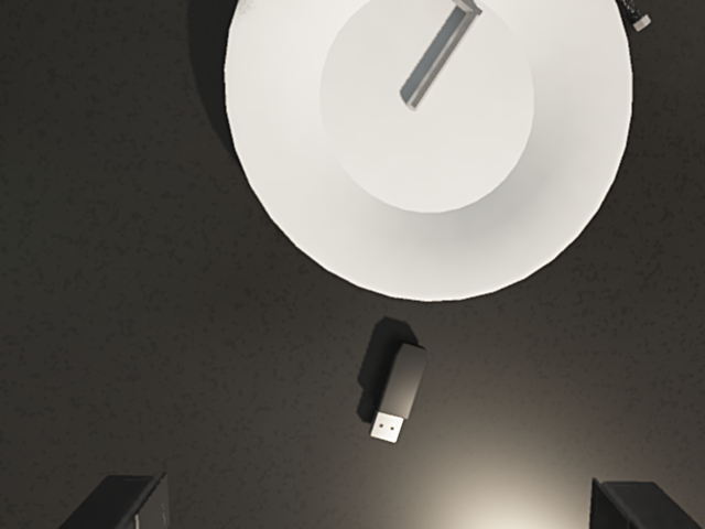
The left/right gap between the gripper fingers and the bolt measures 0.122 metres to the right.
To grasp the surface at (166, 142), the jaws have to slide left.
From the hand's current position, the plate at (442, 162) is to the right.
